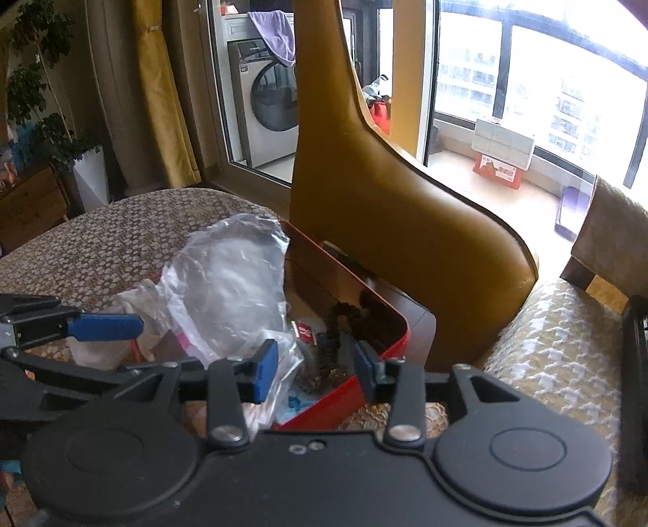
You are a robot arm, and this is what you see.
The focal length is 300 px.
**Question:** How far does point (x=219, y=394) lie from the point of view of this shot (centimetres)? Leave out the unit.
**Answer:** 7.6

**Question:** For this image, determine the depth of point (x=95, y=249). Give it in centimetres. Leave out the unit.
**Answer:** 39.0

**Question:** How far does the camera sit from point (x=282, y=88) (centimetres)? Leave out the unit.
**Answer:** 154.1

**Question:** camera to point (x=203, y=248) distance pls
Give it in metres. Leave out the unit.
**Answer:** 0.213

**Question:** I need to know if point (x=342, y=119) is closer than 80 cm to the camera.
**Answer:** Yes.

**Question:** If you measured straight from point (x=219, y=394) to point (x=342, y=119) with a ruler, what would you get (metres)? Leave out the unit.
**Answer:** 0.626

